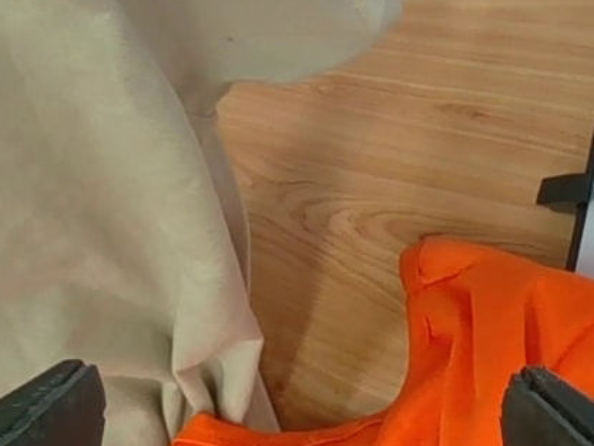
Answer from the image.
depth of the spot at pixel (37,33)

24.8 centimeters from the camera.

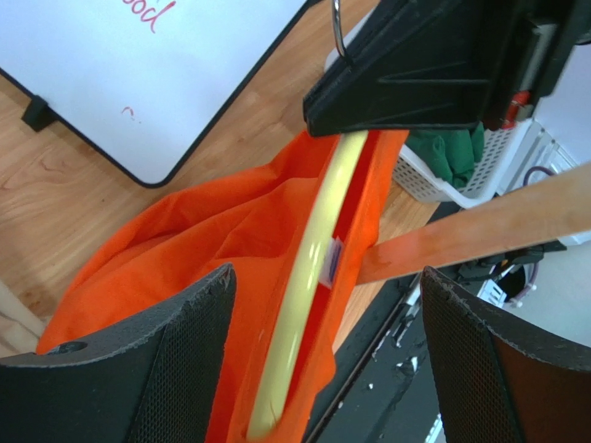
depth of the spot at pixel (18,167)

42.6 centimeters from the camera.

